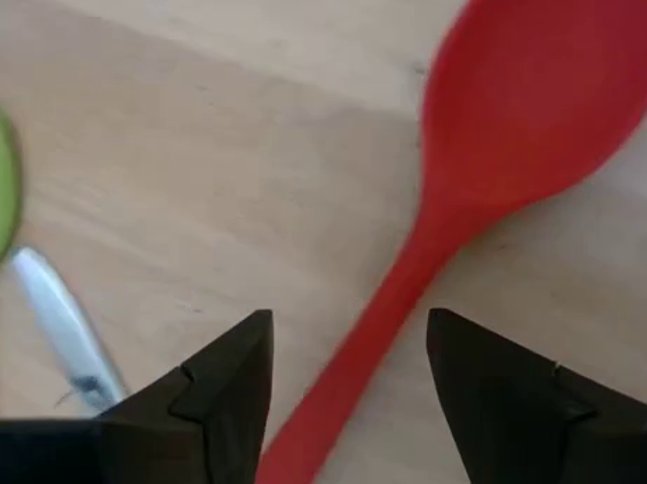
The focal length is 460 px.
Query: How far do I shift left or right to line up with the red spoon located at <514, 177>? Answer in m.
Result: 0.039 meters right
Query: How much higher or lower than the tool line is the red spoon located at <514, 177>, as seen by the wrist camera? Answer in m.
Result: 0.034 meters up
Query: How far ahead, along the approach direction, is the red spoon located at <514, 177> from the gripper fingers? Answer in m.
Result: 0.012 meters
